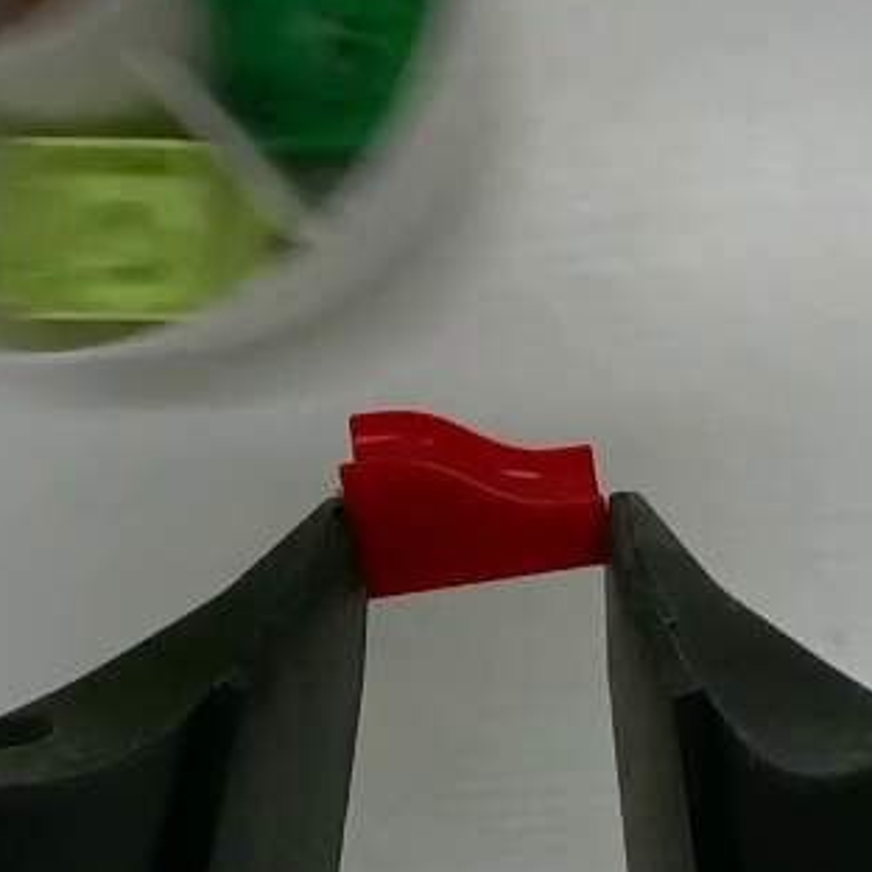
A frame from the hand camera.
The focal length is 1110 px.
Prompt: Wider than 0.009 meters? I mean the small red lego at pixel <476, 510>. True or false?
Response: True.

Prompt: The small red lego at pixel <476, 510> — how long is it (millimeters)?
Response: 32

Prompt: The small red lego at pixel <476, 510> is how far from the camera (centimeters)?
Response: 13.9

